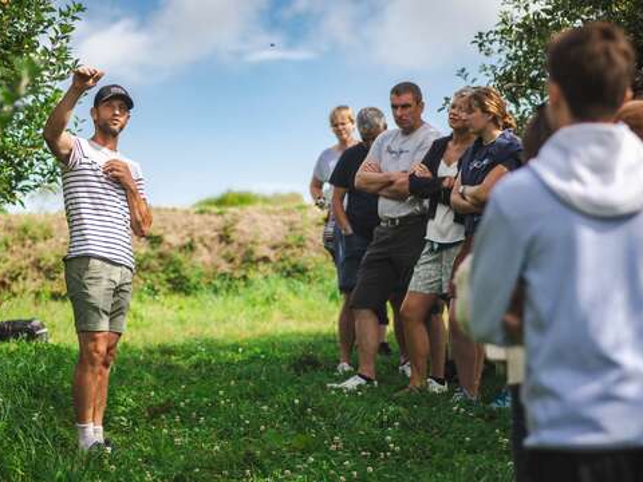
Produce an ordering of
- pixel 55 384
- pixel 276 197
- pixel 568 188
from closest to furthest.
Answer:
pixel 568 188
pixel 55 384
pixel 276 197

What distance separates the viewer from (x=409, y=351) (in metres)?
7.93

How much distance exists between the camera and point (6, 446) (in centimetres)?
616

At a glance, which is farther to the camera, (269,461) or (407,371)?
(407,371)

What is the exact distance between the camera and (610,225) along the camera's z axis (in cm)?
256

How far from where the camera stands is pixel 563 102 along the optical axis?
271 cm

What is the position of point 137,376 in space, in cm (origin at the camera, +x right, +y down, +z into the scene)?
(-161, 119, 890)

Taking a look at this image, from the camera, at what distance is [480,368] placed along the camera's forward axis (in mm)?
7665

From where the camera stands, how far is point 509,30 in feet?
31.1

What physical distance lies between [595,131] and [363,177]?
215 inches

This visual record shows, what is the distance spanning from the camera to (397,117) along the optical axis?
8.13 m

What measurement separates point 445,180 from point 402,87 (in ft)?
3.48

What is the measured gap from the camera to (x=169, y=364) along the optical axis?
9903 mm

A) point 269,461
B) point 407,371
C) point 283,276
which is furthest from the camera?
point 283,276

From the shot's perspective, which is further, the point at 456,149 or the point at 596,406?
the point at 456,149

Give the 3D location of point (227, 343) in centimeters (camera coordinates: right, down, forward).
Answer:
(-110, 119, 1190)

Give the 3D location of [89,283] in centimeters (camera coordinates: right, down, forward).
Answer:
(-137, 25, 599)

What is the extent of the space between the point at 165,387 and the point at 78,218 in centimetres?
288

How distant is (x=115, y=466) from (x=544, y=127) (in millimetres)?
3409

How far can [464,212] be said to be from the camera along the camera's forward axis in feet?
22.2

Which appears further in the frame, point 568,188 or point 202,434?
point 202,434

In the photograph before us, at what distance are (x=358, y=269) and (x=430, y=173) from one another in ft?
5.41

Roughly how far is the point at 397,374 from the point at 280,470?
10.4 feet
